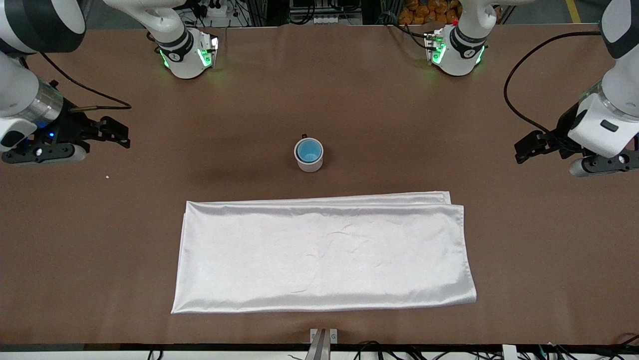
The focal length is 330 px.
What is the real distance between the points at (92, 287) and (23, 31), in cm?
84.9
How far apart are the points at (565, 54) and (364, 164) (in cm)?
93.5
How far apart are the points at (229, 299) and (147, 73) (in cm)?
93.1
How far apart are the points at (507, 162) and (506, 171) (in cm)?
3.4
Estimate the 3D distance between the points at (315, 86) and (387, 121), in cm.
30.0
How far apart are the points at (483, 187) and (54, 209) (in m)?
1.45
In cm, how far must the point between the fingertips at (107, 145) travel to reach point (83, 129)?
10.9
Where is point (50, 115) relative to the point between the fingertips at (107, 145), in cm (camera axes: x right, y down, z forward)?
3.1, -3.0, -18.9
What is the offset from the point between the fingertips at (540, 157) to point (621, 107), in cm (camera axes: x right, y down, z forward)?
-4.2, -5.0, -22.3
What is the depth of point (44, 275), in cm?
103.6
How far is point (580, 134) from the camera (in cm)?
46.1
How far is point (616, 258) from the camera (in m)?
1.02
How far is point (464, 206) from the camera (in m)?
1.07
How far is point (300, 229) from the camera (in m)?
1.06
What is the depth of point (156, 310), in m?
1.00
